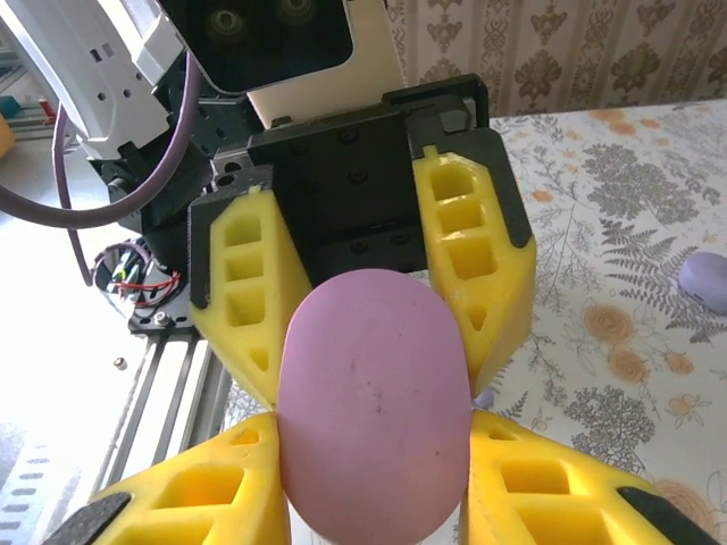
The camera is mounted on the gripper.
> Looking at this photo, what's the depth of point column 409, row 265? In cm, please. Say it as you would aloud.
Seventeen centimetres.
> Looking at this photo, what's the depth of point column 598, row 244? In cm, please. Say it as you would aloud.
Forty-four centimetres.
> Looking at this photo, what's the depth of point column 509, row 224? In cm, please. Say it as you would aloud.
Eleven centimetres.
